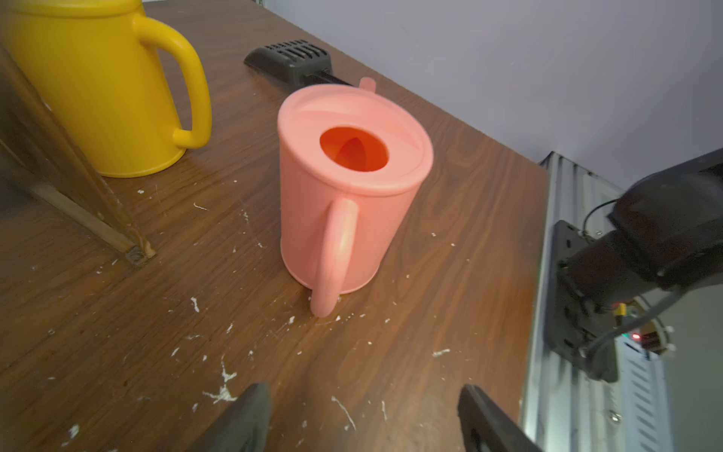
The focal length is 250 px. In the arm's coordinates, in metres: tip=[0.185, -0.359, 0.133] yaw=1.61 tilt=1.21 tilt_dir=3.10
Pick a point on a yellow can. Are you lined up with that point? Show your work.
Yellow can: at (81, 46)
Where the gripper would land if lowered straight down: (328, 434)
Error right in the image: about -0.186 m
Error up in the image: about 0.167 m
Image right, in the arm's axes = (cos(yaw), sin(yaw)) = (cos(1.61), sin(1.61)) = (-0.039, 0.999)
Image up, in the arm's axes = (-sin(yaw), cos(yaw)) = (-0.999, -0.039)
Move = error right * image right + error up * image up = -0.186 * (-0.039, 0.999) + 0.167 * (-0.999, -0.039) = (-0.160, -0.192) m
New position = tip + move = (0.185, -0.359) + (-0.160, -0.192) = (0.025, -0.551) m
Length of the move = sqrt((-0.160)^2 + (-0.192)^2) = 0.250 m
Lined up (within 0.02 m)? 0.250 >= 0.02, so no
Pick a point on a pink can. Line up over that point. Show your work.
Pink can: at (342, 185)
Where the gripper would land if lowered straight down: (328, 434)
Error right in the image: about -0.015 m (measured in the arm's xy plane; from this camera angle, the point appears right of the landing spot)
Error up in the image: about 0.083 m
Image right, in the arm's axes = (cos(yaw), sin(yaw)) = (cos(1.61), sin(1.61)) = (-0.039, 0.999)
Image up, in the arm's axes = (-sin(yaw), cos(yaw)) = (-0.999, -0.039)
Move = error right * image right + error up * image up = -0.015 * (-0.039, 0.999) + 0.083 * (-0.999, -0.039) = (-0.082, -0.018) m
New position = tip + move = (0.185, -0.359) + (-0.082, -0.018) = (0.103, -0.377) m
Length of the move = sqrt((-0.082)^2 + (-0.018)^2) = 0.084 m
Lined up before moving (within 0.02 m)? 0.084 >= 0.02, so no
